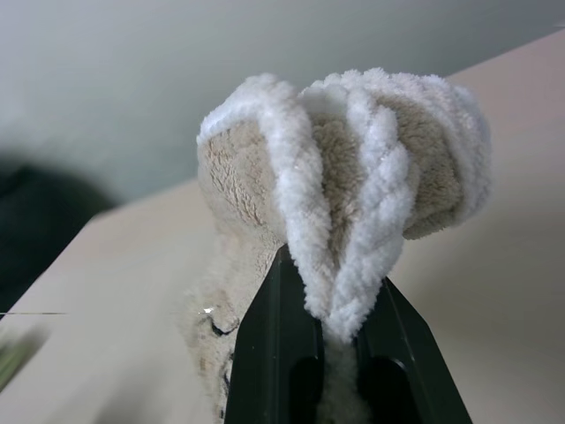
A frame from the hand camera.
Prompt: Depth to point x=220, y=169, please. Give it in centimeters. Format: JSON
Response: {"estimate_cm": 10.6}

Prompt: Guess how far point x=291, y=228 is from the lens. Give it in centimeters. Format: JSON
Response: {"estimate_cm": 6.7}

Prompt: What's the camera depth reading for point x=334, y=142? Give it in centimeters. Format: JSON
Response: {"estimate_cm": 7.1}

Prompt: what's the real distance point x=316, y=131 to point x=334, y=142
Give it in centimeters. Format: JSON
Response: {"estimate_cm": 0.5}

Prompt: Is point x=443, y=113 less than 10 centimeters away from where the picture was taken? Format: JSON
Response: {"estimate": true}

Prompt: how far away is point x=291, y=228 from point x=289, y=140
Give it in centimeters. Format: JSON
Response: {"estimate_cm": 1.7}

